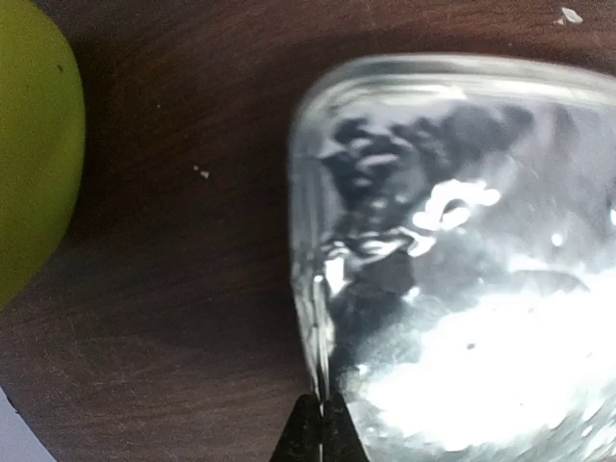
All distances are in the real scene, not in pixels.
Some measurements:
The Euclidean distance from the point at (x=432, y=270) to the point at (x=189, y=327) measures 81mm.
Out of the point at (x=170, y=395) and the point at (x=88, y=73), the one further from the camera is the point at (x=170, y=395).
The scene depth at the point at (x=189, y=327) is 103mm.
